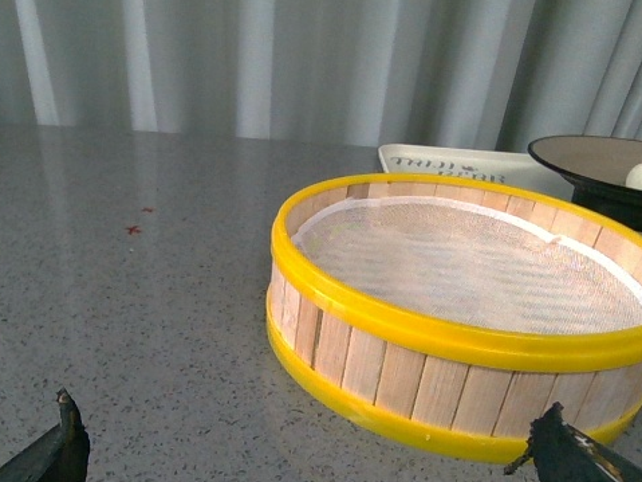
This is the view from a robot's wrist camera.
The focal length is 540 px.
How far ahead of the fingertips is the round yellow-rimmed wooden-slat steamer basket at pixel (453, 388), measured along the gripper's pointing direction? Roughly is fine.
10cm

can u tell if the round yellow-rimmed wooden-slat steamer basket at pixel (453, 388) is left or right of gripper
right

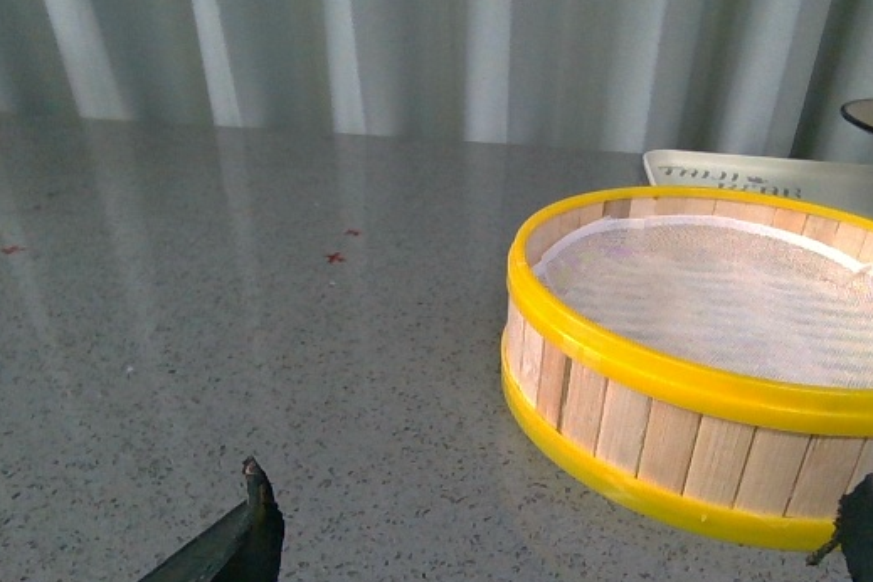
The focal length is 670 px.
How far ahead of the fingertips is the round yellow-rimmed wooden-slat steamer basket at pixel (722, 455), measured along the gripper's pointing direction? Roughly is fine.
11cm

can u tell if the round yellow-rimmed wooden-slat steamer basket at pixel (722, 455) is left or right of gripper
right

